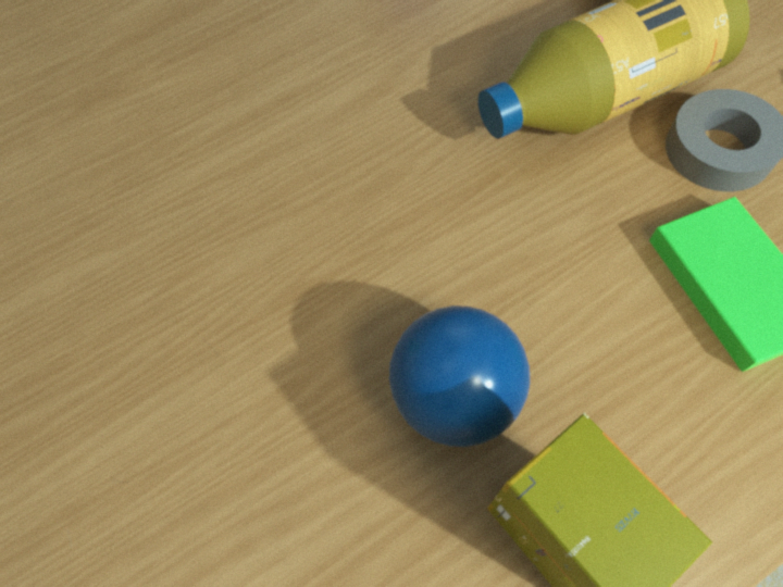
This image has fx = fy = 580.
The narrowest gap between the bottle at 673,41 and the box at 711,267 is 0.074 meters.
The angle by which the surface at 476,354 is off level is 10°.
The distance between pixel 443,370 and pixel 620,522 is 0.089 meters.
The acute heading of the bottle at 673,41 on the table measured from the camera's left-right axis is 26°.
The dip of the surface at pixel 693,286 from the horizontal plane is 89°.
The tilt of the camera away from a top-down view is 26°.
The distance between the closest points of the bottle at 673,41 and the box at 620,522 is 0.182 meters.
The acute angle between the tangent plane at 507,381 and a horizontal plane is 43°.
